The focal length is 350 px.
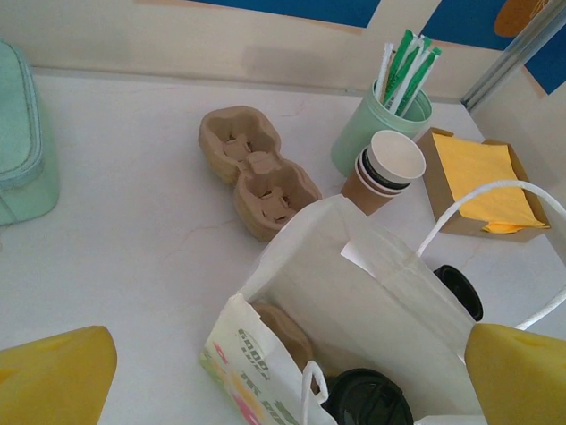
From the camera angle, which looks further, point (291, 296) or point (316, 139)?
point (316, 139)

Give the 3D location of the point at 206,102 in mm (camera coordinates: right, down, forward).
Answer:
(-137, -196, 625)

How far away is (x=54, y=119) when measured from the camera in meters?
0.52

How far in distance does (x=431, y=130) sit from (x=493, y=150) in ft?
0.52

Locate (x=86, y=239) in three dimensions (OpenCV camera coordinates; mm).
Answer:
(-249, 34, 443)

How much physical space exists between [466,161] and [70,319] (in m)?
0.71

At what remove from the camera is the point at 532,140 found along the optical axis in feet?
2.60

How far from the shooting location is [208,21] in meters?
0.59

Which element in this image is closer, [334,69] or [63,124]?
[63,124]

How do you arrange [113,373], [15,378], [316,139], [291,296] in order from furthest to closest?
[316,139] → [291,296] → [113,373] → [15,378]

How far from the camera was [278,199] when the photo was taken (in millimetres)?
515

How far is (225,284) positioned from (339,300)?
183 mm

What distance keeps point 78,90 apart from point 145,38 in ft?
0.46

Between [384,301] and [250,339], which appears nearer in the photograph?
[250,339]

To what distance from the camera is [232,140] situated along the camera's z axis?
0.55 metres

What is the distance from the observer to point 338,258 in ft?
0.98

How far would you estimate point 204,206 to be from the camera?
1.692ft

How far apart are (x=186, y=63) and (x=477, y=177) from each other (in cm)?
59.6

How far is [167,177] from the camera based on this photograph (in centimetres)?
52.3

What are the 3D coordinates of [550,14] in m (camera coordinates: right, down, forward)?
(0.557, -0.412, 0.726)

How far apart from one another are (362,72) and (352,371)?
25.13 inches

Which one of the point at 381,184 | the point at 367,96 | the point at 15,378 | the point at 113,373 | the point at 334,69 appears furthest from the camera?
the point at 334,69

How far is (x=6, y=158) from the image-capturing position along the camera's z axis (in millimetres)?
371
